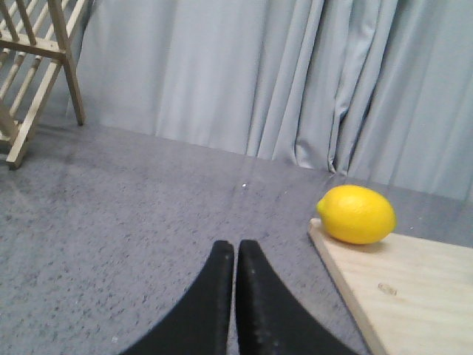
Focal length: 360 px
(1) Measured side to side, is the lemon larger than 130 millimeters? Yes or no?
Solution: No
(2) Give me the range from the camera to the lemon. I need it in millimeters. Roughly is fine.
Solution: Approximately 392 millimeters
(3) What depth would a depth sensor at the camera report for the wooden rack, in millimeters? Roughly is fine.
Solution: Approximately 542 millimeters
